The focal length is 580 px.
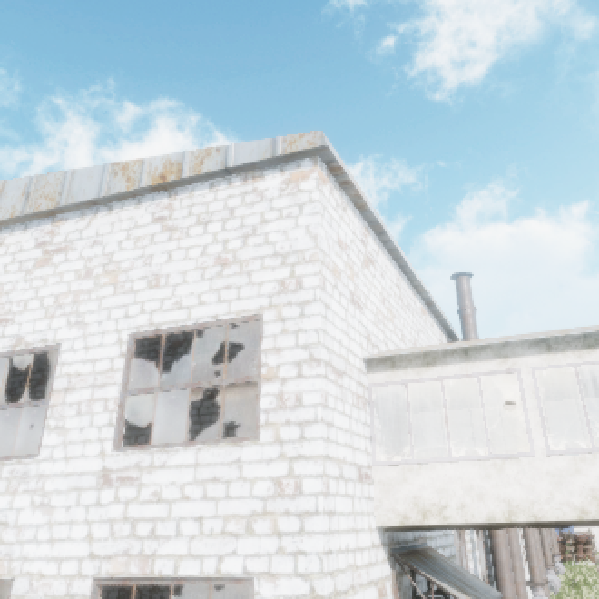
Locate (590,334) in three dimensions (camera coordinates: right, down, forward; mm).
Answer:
(5435, 615, 10734)

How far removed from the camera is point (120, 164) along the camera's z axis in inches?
512

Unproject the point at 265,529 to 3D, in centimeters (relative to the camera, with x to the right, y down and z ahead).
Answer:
(-47, 335, 950)

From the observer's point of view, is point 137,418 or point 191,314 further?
point 137,418

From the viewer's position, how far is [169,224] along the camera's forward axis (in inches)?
482

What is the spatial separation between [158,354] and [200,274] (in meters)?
12.1

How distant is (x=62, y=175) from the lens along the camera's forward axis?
538 inches

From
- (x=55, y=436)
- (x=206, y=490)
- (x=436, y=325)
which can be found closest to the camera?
(x=206, y=490)

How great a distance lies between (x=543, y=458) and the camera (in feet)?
34.6

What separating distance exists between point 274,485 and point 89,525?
3436mm

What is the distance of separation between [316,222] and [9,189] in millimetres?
8153

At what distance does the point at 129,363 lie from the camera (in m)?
11.6

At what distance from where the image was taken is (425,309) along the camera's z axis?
19645mm

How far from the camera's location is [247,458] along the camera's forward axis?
9.96 m

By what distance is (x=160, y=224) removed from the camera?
12.3 metres

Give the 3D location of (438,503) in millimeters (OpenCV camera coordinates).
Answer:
(2530, 3568, 11056)

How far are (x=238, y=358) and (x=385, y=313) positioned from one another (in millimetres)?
8371

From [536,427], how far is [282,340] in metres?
4.84

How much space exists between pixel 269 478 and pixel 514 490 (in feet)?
14.2

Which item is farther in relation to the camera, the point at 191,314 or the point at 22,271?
the point at 22,271

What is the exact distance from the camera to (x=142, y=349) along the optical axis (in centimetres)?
2332

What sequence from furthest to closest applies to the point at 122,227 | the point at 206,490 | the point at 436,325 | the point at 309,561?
the point at 436,325, the point at 122,227, the point at 206,490, the point at 309,561
